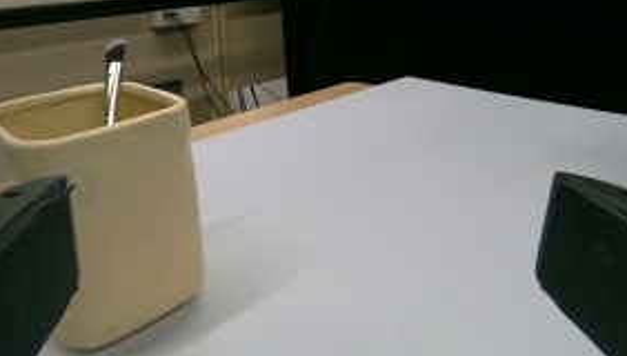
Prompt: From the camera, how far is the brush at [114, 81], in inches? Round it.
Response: About 10 in from the camera.

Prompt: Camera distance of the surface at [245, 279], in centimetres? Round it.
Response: Estimated at 28 cm.

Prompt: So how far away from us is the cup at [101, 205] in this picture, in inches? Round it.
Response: The camera is 8 in from the cup at [101, 205].

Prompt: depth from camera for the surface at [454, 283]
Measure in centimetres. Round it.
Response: It's roughly 28 cm from the lens.

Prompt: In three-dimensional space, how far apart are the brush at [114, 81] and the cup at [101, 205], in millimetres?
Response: Somewhere around 87 mm.

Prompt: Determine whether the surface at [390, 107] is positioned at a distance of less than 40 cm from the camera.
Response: no

